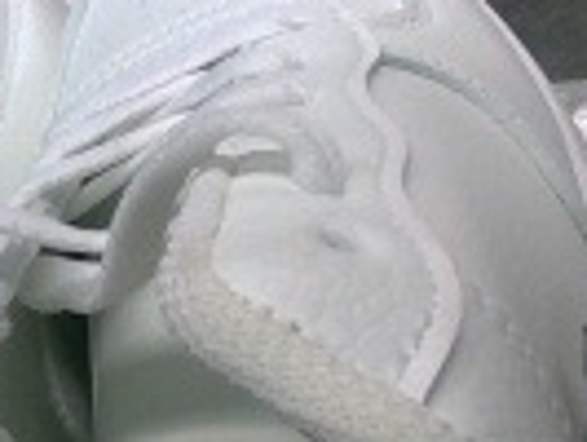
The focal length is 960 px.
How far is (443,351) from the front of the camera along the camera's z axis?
80mm

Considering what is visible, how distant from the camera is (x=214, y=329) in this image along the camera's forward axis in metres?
0.079

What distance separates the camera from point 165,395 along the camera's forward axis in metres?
0.118

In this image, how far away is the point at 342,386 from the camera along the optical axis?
7.6 cm

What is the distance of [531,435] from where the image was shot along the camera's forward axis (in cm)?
7.9

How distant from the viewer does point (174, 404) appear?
0.117 meters

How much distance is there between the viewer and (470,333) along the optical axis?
0.269 feet

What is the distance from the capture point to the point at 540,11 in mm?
1541

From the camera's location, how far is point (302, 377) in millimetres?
77
